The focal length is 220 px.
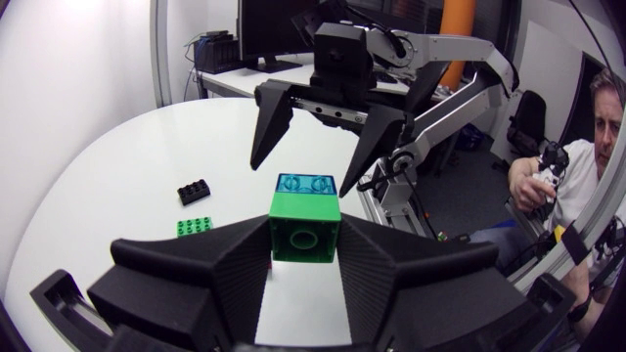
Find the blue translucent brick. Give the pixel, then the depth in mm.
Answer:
[305, 184], 116 mm

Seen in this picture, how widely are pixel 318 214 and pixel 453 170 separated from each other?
2.292 metres

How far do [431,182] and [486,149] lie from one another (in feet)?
5.507

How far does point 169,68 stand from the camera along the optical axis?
3.586 feet

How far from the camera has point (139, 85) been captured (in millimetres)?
837

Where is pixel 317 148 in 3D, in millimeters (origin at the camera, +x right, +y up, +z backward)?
(40, 30, -597)

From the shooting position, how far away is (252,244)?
72 millimetres

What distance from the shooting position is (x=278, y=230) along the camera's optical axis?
10.1 cm

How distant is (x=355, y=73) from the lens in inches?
7.52

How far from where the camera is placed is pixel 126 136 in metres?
0.565

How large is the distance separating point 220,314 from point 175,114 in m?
0.824

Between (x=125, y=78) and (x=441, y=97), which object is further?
(x=441, y=97)

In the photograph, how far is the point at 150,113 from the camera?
709mm

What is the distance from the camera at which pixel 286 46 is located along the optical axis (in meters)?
1.250

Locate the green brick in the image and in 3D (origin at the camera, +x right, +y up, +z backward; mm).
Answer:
(305, 227), at (1, -31, -98)

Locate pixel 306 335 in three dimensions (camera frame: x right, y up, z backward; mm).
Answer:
(5, -230, -223)

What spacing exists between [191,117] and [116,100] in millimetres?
433

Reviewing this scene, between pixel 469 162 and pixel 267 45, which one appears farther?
pixel 469 162

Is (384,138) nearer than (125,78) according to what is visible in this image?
Yes
